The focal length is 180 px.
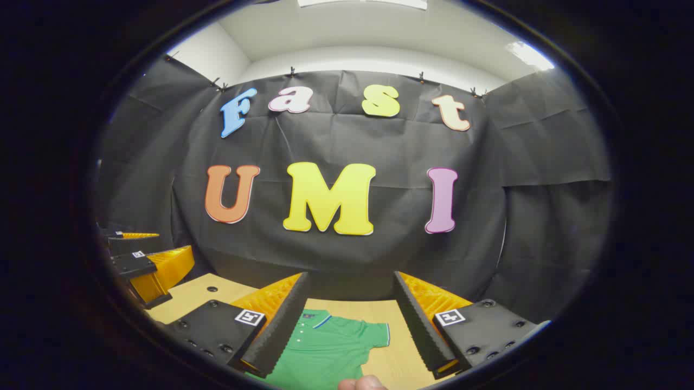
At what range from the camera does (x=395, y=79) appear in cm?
73.1

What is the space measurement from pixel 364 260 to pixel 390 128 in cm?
63.0

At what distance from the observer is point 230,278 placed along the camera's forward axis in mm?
602

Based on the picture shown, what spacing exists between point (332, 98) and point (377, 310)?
3.545ft

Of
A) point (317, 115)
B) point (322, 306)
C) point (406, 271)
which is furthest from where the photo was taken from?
point (317, 115)

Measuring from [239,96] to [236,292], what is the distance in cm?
114.7

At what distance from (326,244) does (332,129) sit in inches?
20.94

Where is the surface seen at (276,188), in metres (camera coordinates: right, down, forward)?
(-0.284, -0.052, 0.653)

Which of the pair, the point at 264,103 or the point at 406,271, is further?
the point at 264,103

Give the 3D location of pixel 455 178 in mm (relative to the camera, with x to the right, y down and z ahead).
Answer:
(470, -105, 650)

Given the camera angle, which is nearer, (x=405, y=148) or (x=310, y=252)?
(x=310, y=252)

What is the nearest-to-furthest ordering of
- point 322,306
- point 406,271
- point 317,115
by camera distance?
point 322,306 → point 406,271 → point 317,115

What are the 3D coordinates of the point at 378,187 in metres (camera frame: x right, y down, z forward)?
(0.114, -0.052, 0.649)

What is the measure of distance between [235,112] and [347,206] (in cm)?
82.2

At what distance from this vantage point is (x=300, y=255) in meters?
0.614

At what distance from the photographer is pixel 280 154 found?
0.671 m

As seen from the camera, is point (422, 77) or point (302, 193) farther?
point (422, 77)

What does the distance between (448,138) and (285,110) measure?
79.5 centimetres

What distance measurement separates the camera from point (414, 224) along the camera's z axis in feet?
2.061

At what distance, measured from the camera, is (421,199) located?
63.9 centimetres

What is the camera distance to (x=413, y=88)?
72.7 cm

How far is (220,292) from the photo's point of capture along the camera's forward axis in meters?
0.478

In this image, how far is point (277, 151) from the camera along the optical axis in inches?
26.51
